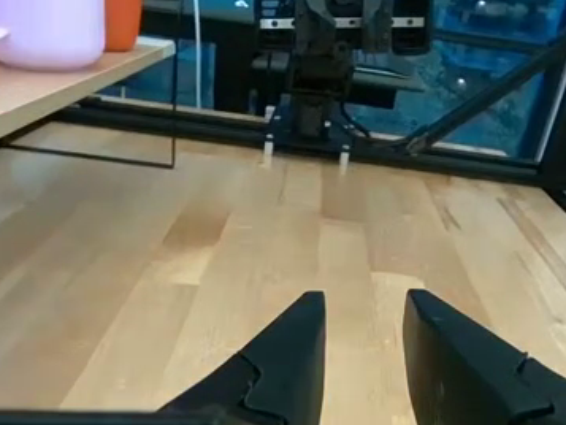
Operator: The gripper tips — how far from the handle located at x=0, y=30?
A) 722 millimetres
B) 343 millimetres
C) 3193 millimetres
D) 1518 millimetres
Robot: B)
